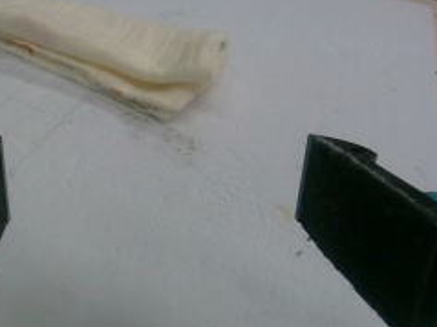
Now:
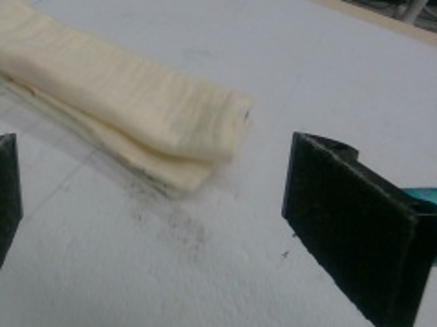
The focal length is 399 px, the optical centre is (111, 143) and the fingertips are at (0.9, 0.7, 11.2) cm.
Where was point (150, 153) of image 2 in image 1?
[140, 87]
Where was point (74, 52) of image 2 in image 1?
[67, 13]
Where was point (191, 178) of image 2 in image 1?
[177, 99]
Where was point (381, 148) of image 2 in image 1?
[343, 72]
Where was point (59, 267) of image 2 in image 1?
[70, 178]
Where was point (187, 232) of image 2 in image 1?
[180, 144]
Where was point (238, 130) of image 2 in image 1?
[215, 54]
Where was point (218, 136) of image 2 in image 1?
[198, 59]
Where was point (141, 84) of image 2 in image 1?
[129, 35]
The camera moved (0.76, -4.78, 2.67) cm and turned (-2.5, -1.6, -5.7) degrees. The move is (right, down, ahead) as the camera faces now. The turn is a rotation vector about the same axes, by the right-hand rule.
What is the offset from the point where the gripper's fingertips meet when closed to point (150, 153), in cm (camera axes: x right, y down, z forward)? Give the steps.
Match in image 1: (140, 87)
Lens distortion: small
Corrected for the turn = (140, 87) rotated by (2.5, 1.6, 5.7) degrees = (158, 73)
Shift in y = 73 - 153 = -80 px
Pixels from centre = 73 - 143 = -70 px
Depth = (focal length * move down - pixels from centre * move ahead) / shift = (399 * (-4.78) - (-70) * 2.67) / (-80) = (-1907.22 - (-186.9)) / (-80) = -1720.32 / (-80) = 21.5 cm
Right of the camera = (x - centre x) * depth / focal length = (150 - 111) * 21.5 / 399 = 2.1 cm
Down from the camera = (y - centre y) * depth / focal length = (153 - 143) * 21.5 / 399 = 0.5 cm
From the fingertips = (right, down, depth) - fingertips = (2.1, 0.5, 21.5) - (0.9, 0.7, 11.2) = (1.2, -0.2, 10.3) cm
Between the fingers? no
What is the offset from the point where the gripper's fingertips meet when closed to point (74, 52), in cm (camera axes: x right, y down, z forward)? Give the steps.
Match in image 1: (67, 13)
Lens distortion: small
Corrected for the turn = (67, 13) rotated by (2.5, 1.6, 5.7) degrees = (92, -9)
Shift in y = -9 - 52 = -61 px
Pixels from centre = -9 - 143 = -152 px
Depth = (focal length * move down - pixels from centre * move ahead) / shift = (399 * (-4.78) - (-152) * 2.67) / (-61) = (-1907.22 - (-405.84)) / (-61) = -1501.38 / (-61) = 24.6 cm
Right of the camera = (x - centre x) * depth / focal length = (74 - 111) * 24.6 / 399 = -2.3 cm
Down from the camera = (y - centre y) * depth / focal length = (52 - 143) * 24.6 / 399 = -5.6 cm
From the fingertips = (right, down, depth) - fingertips = (-2.3, -5.6, 24.6) - (0.9, 0.7, 11.2) = (-3.2, -6.3, 13.4) cm
Between the fingers? no
